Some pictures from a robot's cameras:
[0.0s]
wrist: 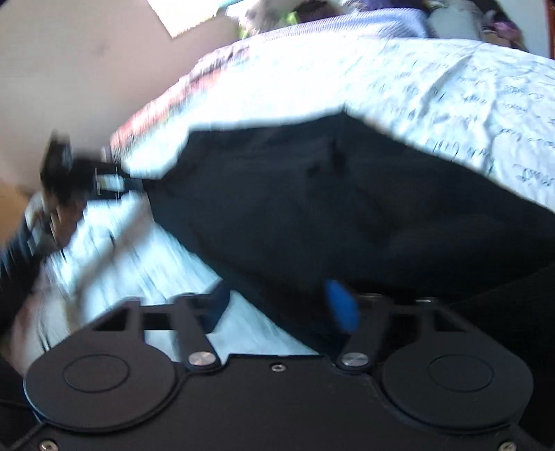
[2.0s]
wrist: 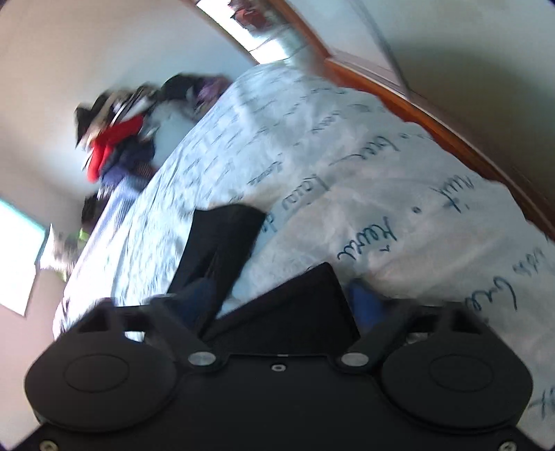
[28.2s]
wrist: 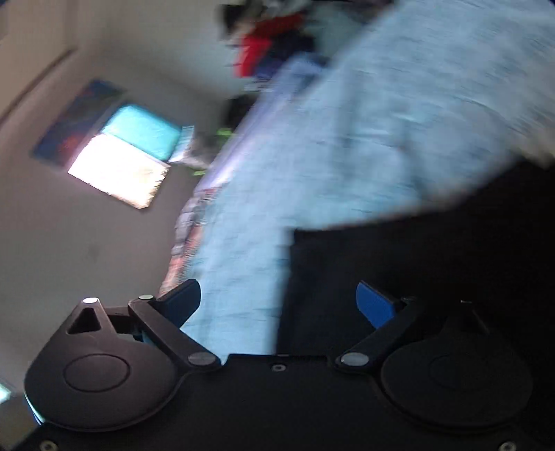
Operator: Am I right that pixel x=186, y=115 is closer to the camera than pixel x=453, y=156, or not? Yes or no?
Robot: no
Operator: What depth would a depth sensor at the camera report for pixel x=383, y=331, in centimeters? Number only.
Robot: 6.9
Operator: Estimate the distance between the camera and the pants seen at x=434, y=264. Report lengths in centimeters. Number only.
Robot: 13.3
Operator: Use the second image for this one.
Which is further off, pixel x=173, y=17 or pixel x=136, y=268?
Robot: pixel x=173, y=17
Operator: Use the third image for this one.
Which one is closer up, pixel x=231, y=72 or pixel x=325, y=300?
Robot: pixel x=325, y=300
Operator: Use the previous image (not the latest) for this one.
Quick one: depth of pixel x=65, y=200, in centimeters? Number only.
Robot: 242.1
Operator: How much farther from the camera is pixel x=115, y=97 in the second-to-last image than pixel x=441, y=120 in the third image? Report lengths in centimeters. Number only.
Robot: 159.4
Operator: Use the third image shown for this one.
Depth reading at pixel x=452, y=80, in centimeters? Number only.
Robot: 18.3
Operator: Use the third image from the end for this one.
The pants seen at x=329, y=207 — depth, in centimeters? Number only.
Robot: 21.7
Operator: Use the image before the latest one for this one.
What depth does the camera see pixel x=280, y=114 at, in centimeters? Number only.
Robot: 33.6
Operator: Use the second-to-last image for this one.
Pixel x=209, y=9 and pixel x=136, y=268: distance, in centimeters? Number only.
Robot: 239.9
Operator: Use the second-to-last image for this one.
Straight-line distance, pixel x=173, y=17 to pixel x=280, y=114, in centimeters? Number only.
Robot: 231.8
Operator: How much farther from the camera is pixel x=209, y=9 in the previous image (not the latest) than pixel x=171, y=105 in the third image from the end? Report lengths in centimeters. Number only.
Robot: 64.0
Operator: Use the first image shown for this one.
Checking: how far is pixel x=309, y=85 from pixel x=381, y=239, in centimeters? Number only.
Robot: 39.7
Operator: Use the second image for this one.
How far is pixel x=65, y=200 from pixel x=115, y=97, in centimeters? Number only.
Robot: 161.0
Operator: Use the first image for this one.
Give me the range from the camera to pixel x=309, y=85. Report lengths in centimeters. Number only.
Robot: 45.2
